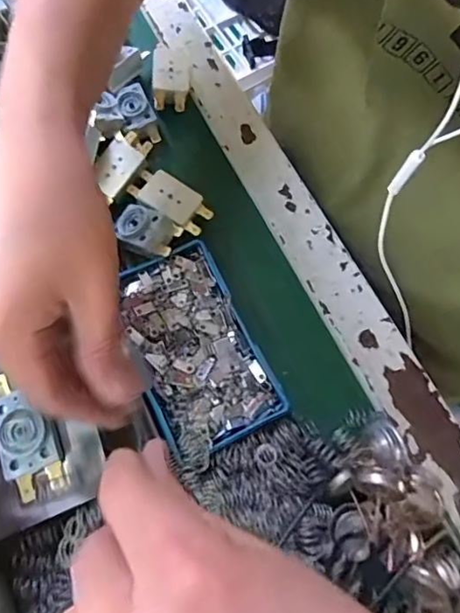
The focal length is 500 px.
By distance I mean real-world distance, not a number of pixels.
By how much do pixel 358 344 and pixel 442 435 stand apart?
0.07 meters

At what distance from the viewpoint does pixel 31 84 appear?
18.0cm

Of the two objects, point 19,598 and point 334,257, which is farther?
point 334,257

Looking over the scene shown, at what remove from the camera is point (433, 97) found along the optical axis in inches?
10.66

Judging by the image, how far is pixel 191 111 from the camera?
0.35m

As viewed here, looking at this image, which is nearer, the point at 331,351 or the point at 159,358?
the point at 159,358

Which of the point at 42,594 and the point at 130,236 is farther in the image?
the point at 130,236

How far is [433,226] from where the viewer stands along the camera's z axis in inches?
13.46

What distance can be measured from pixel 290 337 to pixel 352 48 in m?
0.19

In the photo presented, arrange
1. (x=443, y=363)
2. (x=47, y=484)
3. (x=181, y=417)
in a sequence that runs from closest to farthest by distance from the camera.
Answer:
(x=47, y=484) < (x=181, y=417) < (x=443, y=363)

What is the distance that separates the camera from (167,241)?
32.0 centimetres

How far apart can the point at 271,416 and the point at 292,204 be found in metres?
0.14

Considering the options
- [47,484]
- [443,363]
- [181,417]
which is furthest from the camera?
[443,363]

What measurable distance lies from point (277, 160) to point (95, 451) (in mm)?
229

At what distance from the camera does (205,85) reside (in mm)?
367

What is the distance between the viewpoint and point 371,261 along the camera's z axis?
1.201ft

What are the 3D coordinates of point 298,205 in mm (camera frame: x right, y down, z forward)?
(47, -77, 357)

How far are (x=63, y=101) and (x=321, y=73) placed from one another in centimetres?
21.5

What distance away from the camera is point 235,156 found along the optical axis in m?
0.36

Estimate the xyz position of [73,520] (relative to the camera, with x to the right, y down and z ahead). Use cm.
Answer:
(-7.8, 9.8, 26.3)

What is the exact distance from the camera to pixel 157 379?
30.7 cm

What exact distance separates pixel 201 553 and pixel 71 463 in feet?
0.45

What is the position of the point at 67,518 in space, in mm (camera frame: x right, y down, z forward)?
(-82, 98, 265)
